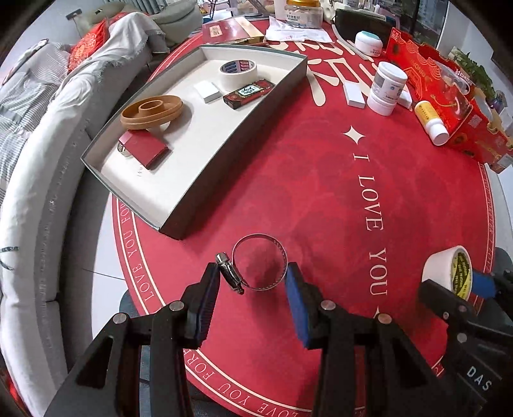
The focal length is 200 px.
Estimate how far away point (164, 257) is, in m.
0.164
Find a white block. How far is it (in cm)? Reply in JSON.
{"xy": [351, 89], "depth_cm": 19.6}
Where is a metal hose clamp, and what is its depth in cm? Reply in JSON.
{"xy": [230, 272], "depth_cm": 11.1}
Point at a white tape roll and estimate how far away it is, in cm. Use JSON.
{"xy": [236, 74], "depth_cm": 19.1}
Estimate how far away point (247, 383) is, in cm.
12.1
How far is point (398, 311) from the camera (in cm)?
12.2
